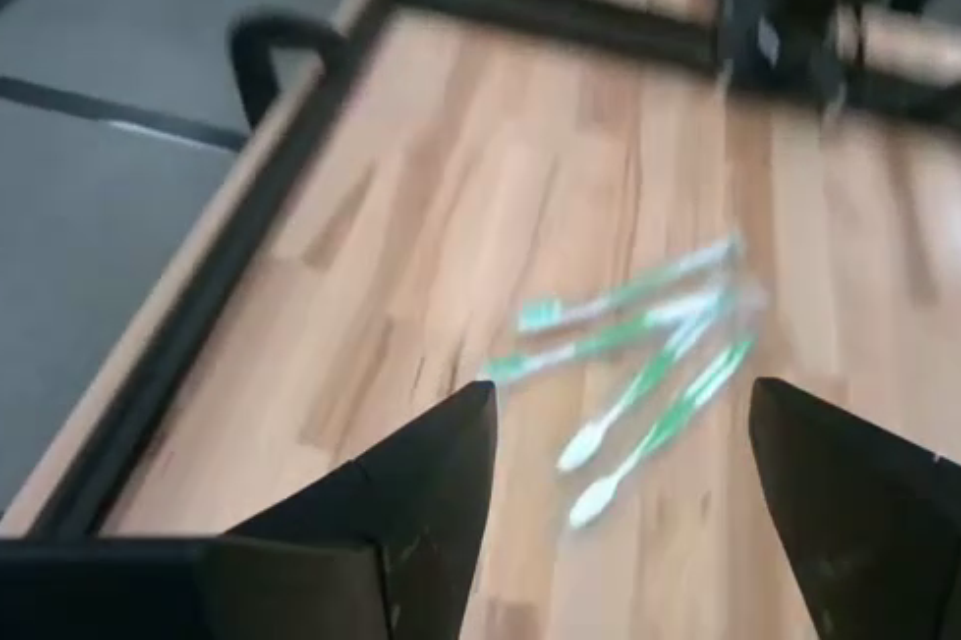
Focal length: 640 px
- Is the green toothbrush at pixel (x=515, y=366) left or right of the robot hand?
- left
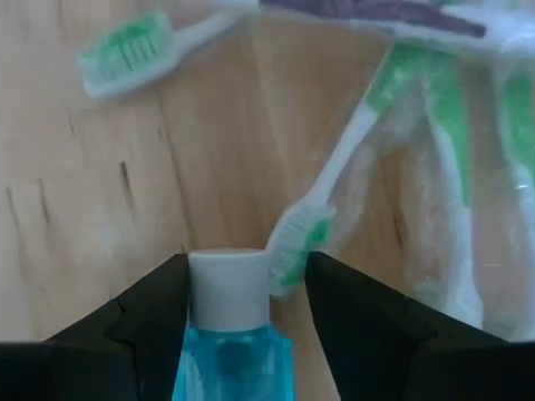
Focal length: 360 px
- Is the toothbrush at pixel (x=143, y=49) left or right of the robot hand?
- left
